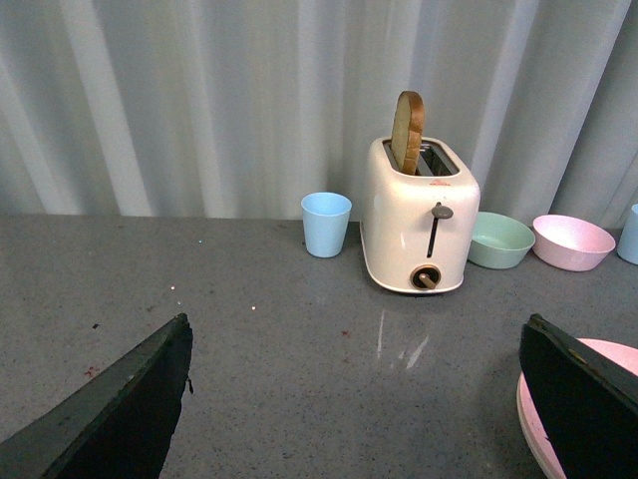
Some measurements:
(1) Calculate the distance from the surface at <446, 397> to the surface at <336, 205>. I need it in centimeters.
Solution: Approx. 34 cm.
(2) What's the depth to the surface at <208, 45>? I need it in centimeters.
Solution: Approx. 58 cm.
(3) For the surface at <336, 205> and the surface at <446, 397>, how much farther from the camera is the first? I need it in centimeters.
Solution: Approx. 23 cm.
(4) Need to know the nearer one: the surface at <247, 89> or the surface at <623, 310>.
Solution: The surface at <623, 310>.
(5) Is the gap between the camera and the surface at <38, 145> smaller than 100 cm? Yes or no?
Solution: Yes.
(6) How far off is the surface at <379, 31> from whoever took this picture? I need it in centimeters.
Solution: Approx. 58 cm.
